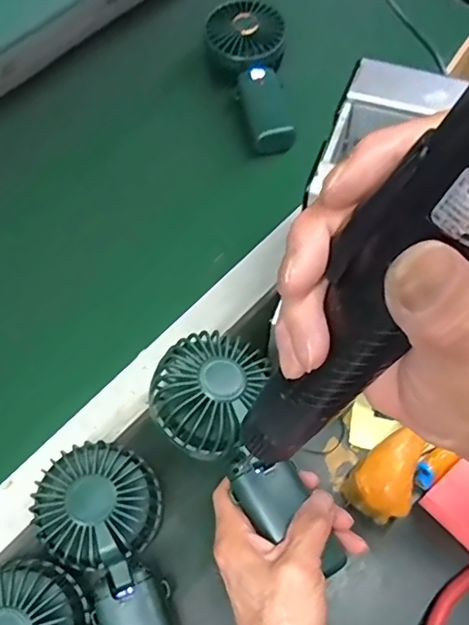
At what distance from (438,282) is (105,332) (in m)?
0.753

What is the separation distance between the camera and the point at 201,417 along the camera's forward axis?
32.7cm

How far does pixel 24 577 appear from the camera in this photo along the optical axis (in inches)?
11.62

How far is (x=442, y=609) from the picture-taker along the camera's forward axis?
31.2 centimetres

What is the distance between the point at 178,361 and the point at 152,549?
0.460 ft

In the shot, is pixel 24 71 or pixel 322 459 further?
pixel 24 71

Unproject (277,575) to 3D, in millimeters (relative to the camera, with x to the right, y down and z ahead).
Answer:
(24, 149, 265)

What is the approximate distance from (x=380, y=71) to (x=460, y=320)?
0.285 m

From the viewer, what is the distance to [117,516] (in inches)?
12.23

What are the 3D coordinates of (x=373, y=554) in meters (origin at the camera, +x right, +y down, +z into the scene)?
(0.103, 0.180, 0.350)

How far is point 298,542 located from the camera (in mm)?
274

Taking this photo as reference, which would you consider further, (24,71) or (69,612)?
(24,71)

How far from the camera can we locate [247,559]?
0.916 feet

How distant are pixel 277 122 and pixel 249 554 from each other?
0.437 metres

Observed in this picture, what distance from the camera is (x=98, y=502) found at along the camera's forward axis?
12.34 inches

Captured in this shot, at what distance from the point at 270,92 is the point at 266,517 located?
437 mm

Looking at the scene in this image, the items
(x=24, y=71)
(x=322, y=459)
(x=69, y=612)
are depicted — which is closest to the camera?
(x=69, y=612)

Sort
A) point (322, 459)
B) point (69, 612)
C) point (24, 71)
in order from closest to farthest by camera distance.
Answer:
point (69, 612) → point (322, 459) → point (24, 71)

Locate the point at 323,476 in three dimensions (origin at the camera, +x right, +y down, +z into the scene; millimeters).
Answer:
(66, 125, 365)

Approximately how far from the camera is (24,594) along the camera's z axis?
285 mm

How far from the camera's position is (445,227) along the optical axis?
142 millimetres

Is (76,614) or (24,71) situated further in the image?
(24,71)

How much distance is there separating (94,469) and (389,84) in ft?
1.059
